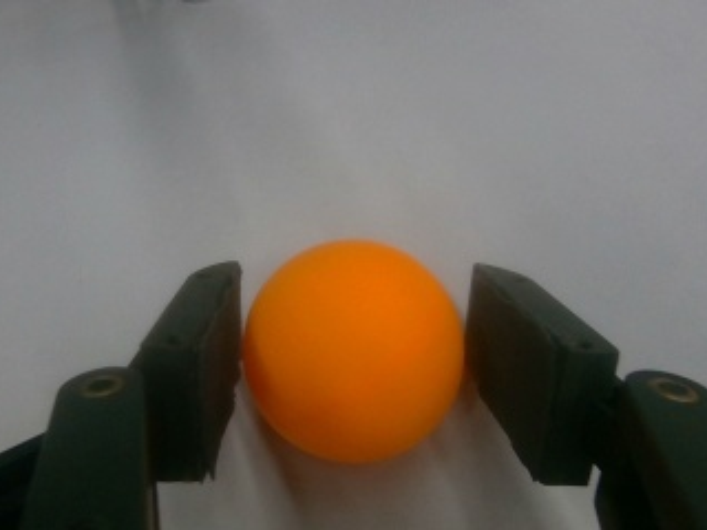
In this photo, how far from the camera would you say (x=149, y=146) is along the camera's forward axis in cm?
14.3

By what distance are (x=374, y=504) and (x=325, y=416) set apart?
32 mm

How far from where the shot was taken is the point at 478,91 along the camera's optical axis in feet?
0.51

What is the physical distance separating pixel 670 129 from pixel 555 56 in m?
0.04

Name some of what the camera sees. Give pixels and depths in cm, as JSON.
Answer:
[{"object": "ball", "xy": [352, 350], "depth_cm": 7.7}]

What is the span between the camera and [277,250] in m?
0.13

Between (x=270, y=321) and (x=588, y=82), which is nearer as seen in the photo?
(x=270, y=321)

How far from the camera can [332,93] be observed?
15.4 cm

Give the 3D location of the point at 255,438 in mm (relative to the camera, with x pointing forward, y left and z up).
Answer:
(103, 21, -38)

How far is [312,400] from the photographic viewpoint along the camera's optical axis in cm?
7.8

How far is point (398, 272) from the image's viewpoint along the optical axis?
7.7 cm

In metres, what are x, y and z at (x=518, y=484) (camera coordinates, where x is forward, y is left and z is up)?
(0.100, -0.033, -0.044)

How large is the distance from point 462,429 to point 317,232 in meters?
0.06

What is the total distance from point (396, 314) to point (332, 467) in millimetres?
42

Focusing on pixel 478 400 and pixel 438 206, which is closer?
pixel 478 400

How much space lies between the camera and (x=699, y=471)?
53 mm

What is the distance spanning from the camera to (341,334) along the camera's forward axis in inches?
3.08
